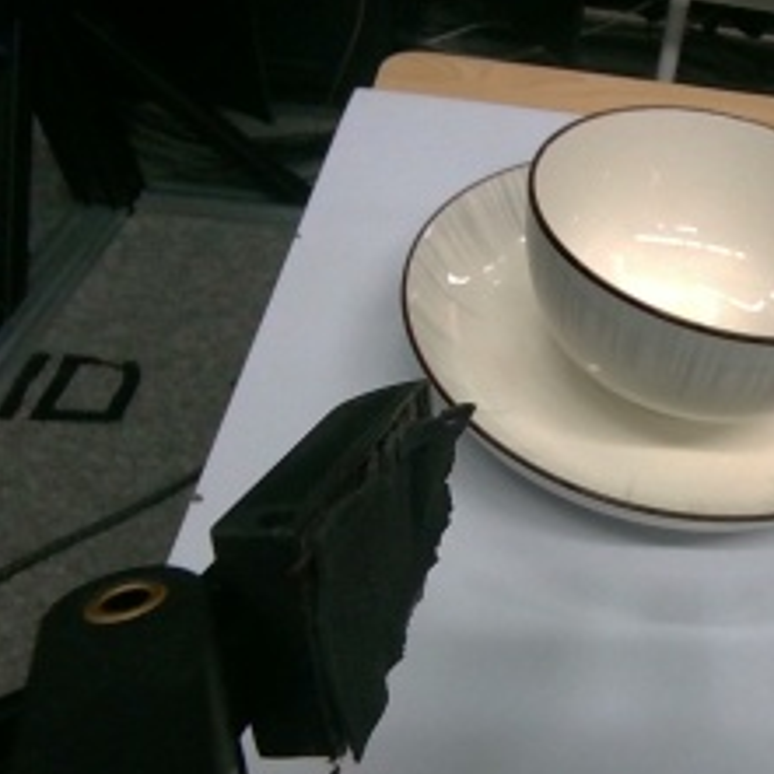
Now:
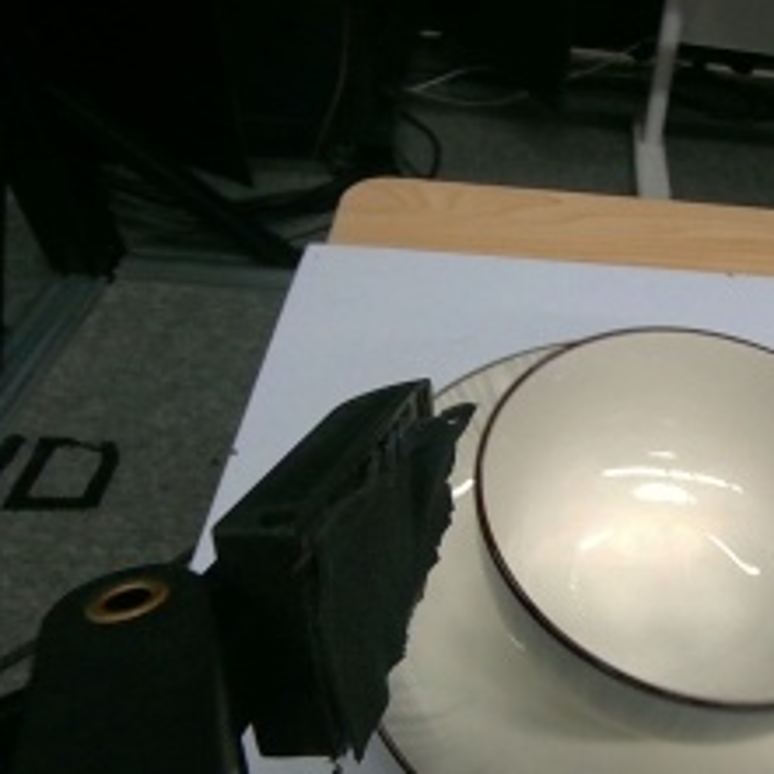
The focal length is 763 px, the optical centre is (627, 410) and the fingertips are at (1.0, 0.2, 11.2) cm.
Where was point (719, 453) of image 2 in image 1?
[733, 224]
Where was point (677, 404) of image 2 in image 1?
[696, 177]
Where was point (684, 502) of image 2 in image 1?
[701, 264]
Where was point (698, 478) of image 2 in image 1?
[714, 248]
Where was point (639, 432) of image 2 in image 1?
[663, 202]
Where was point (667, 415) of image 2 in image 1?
[688, 187]
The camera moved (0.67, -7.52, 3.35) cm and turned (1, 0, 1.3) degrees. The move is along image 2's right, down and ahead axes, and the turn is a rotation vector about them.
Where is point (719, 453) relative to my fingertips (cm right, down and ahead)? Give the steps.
In image 1: (733, 224)
Lens distortion: small
Corrected for the turn = (733, 224) rotated by (-1, 0, -1.3) degrees = (728, 236)
Parallax in y = 236 - 453 = -217 px
Pixels from centre = 236 - 410 = -174 px
Depth = (focal length * move down - pixels from centre * move ahead) / parallax = (763 * (-7.52) - (-174) * 3.35) / (-217) = (-5737.76 - (-582.9)) / (-217) = -5154.86 / (-217) = 23.8 cm
Right of the camera = (x - centre x) * depth / focal length = (719 - 627) * 23.8 / 763 = 2.9 cm
Down from the camera = (y - centre y) * depth / focal length = (453 - 410) * 23.8 / 763 = 1.3 cm
Offset = (right, down, depth) - fingertips = (2.9, 1.3, 23.8) - (1.0, 0.2, 11.2) = (1.9, 1.1, 12.6) cm
Would closing now pinch that exact spot? no
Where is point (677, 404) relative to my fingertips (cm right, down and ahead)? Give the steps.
In image 1: (696, 177)
Lens distortion: small
Corrected for the turn = (696, 177) rotated by (-1, 0, -1.3) degrees = (691, 190)
Parallax in y = 190 - 404 = -214 px
Pixels from centre = 190 - 410 = -220 px
Depth = (focal length * move down - pixels from centre * move ahead) / parallax = (763 * (-7.52) - (-220) * 3.35) / (-214) = (-5737.76 - (-737)) / (-214) = -5000.76 / (-214) = 23.4 cm
Right of the camera = (x - centre x) * depth / focal length = (677 - 627) * 23.4 / 763 = 1.5 cm
Down from the camera = (y - centre y) * depth / focal length = (404 - 410) * 23.4 / 763 = -0.2 cm
Offset = (right, down, depth) - fingertips = (1.5, -0.2, 23.4) - (1.0, 0.2, 11.2) = (0.5, -0.4, 12.2) cm
Would closing now pinch that exact spot? no
